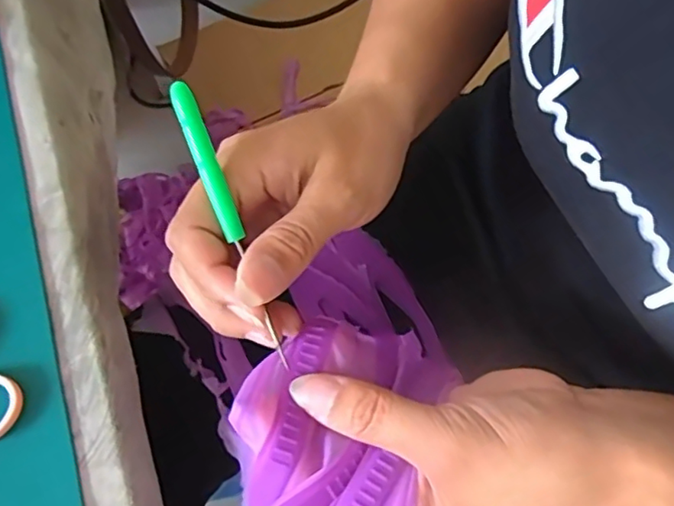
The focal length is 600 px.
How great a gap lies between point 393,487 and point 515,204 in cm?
24.7

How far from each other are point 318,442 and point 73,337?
11.6 centimetres

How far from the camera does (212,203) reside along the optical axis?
227 millimetres

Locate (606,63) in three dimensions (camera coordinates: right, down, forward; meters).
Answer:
(0.101, -0.071, 0.224)

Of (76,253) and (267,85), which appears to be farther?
(267,85)

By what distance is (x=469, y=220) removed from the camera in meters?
0.418

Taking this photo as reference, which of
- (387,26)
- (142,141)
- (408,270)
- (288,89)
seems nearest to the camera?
(387,26)

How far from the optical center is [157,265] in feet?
2.428

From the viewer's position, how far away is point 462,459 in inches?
8.09

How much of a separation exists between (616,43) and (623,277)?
0.101 m

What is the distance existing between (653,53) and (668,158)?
0.124 ft

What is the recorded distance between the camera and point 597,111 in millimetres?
235

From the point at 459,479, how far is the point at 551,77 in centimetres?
16.4

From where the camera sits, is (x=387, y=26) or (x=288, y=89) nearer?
(x=387, y=26)

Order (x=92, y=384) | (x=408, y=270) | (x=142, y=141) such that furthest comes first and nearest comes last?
(x=142, y=141)
(x=408, y=270)
(x=92, y=384)

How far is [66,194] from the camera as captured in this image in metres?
0.283

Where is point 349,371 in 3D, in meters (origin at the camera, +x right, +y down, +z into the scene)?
(0.005, 0.048, 0.243)

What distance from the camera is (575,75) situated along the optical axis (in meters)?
0.238

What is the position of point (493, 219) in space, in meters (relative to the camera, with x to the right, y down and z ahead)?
(0.108, -0.023, 0.413)

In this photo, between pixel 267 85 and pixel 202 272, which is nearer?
pixel 202 272

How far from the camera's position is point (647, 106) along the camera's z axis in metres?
0.216

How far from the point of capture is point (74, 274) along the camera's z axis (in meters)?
0.267

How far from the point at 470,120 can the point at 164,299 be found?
0.251 metres
